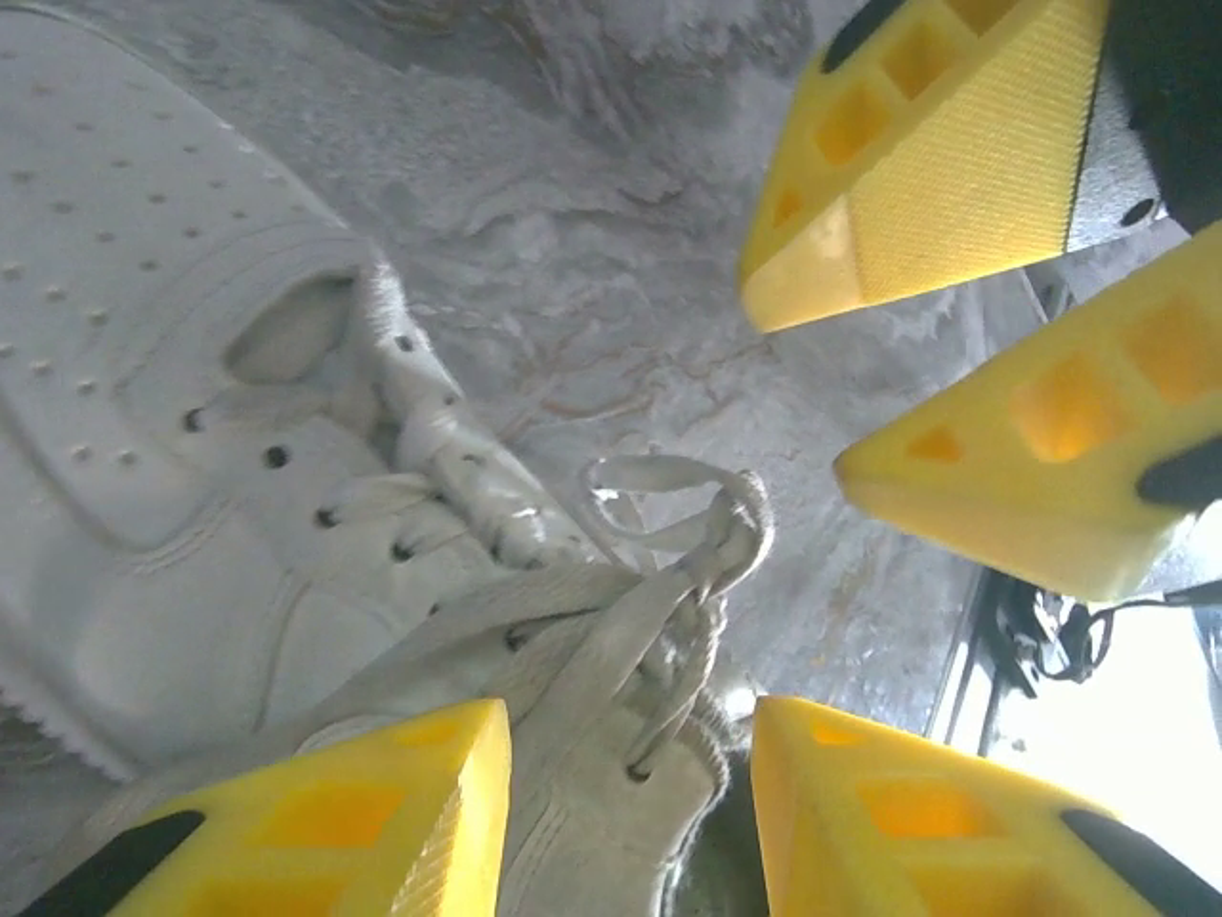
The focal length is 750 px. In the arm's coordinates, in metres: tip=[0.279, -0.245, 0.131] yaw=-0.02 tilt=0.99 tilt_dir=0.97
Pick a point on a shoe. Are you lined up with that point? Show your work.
Shoe: at (252, 478)
Going straight down, the gripper lands at: (519, 737)
Gap right in the image ~ -0.038 m
Gap up in the image ~ 0.039 m
Image right, in the arm's axes = (cos(yaw), sin(yaw)) = (cos(-0.02), sin(-0.02)) = (1.000, -0.020)
Image up, in the arm's axes = (-sin(yaw), cos(yaw)) = (0.020, 1.000)
Move = gap right * image right + gap up * image up = -0.038 * (1.000, -0.020) + 0.039 * (0.020, 1.000) = (-0.037, 0.040) m
Target = tip + move = (0.279, -0.245) + (-0.037, 0.040) = (0.242, -0.205) m
Distance to move = sqrt((-0.037)**2 + 0.040**2) = 0.054 m
Lined up (within 0.02 m)? 0.054 >= 0.02, so no
